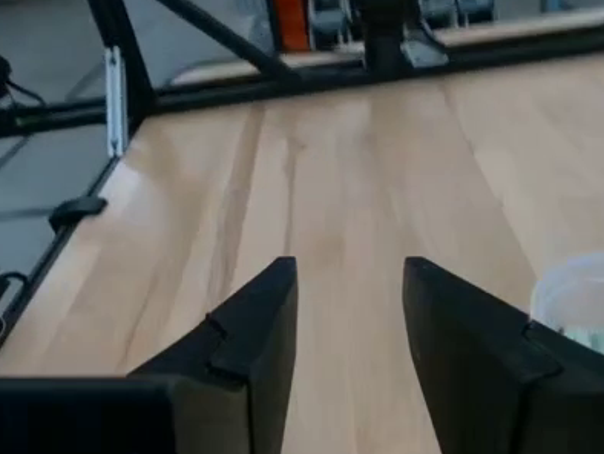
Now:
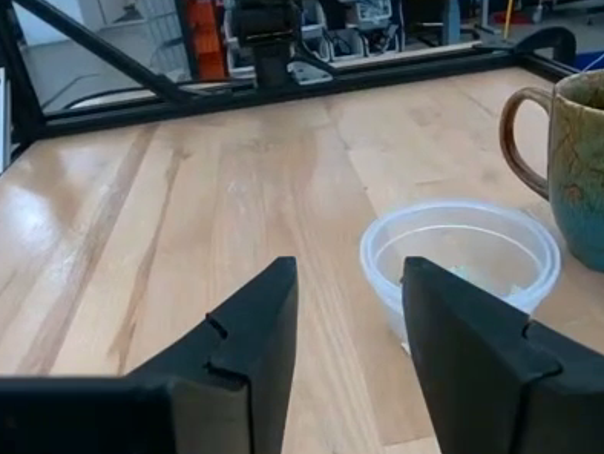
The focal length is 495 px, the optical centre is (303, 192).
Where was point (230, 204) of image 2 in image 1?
[357, 212]
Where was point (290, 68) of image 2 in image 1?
[403, 48]
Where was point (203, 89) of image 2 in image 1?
[308, 66]
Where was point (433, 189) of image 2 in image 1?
[577, 209]
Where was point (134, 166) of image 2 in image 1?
[249, 156]
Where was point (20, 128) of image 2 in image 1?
[132, 105]
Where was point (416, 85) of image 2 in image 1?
[540, 66]
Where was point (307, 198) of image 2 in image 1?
[437, 211]
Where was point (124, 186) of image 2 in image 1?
[244, 180]
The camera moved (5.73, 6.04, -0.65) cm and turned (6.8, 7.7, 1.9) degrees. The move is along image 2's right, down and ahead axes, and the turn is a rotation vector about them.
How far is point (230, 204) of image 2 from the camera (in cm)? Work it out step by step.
Match in image 1: (357, 212)
Lens distortion: small
Corrected for the turn = (357, 212) rotated by (-6.8, -7.7, -1.9) degrees = (292, 270)
Disparity in y = 270 - 204 = 66 px
Pixels from centre = 270 - 192 = 78 px
Depth = (focal length · move down - pixels from centre · move ahead) / disparity = (495 · 6.04 - 78 · (-0.65)) / 66 = (2989.8 - (-50.7)) / 66 = 3040.5 / 66 = 46.1 cm
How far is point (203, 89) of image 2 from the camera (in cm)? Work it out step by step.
Match in image 1: (308, 66)
Lens distortion: small
Corrected for the turn = (308, 66) rotated by (-6.8, -7.7, -1.9) degrees = (239, 127)
Disparity in y = 127 - 89 = 38 px
Pixels from centre = 127 - 192 = -65 px
Depth = (focal length · move down - pixels from centre · move ahead) / disparity = (495 · 6.04 - (-65) · (-0.65)) / 38 = (2989.8 - 42.25) / 38 = 2947.55 / 38 = 77.6 cm
